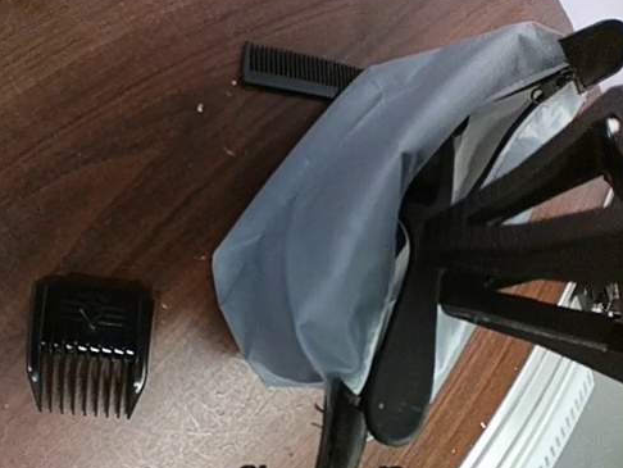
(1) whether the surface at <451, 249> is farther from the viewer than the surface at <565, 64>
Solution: no
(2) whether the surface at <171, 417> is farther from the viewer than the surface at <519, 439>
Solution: no
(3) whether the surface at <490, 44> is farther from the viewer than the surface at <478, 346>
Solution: no
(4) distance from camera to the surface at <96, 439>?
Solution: 15.0cm
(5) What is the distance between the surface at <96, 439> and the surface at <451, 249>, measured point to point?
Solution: 15.6cm
